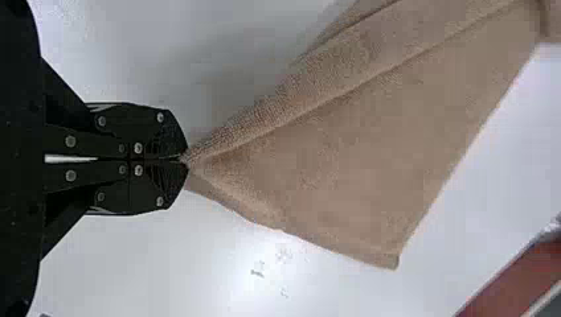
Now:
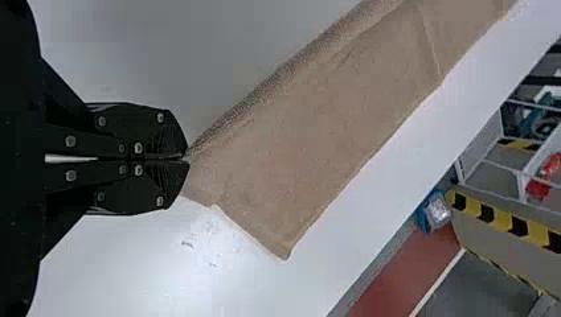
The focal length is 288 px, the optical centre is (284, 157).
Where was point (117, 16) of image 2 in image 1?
[181, 24]
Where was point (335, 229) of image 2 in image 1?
[428, 259]
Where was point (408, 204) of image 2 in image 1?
[525, 230]
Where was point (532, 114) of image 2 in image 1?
out of view
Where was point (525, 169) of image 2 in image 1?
out of view
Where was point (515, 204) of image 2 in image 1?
out of view
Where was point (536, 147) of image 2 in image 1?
out of view
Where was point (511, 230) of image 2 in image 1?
out of view
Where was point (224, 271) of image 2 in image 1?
[297, 302]
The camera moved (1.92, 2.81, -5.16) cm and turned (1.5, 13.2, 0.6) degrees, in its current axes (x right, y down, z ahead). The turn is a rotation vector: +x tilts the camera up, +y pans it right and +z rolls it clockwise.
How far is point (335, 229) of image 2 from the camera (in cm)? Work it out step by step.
In image 1: (428, 259)
Lens distortion: small
Without the rotation = (428, 259) rotated by (-1.5, -13.2, -0.6) degrees = (354, 258)
Disparity in y = 258 - 229 = 29 px
Pixels from centre = 258 - 157 = 101 px
Depth = (focal length · move down - pixels from centre · move ahead) / disparity = (288 · 2.81 - 101 · (-5.16)) / 29 = (809.28 - (-521.16)) / 29 = 1330.44 / 29 = 45.9 cm
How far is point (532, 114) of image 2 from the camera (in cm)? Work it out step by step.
In image 1: out of view, so can't triangulate
Depth by eye ≈ 223.1 cm
